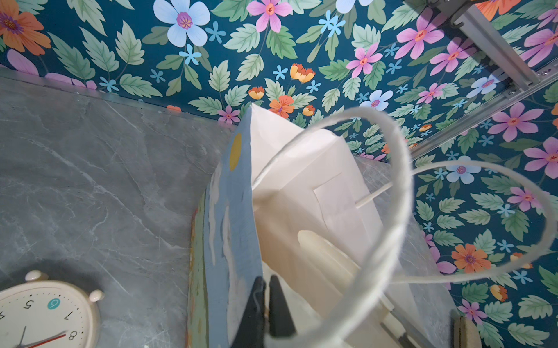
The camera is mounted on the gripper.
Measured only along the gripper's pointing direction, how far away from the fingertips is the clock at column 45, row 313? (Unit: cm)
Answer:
About 7.2 centimeters, forward only.
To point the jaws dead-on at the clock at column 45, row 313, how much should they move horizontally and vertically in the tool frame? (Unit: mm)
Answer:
You'd move 250 millimeters to the left and 141 millimeters down.
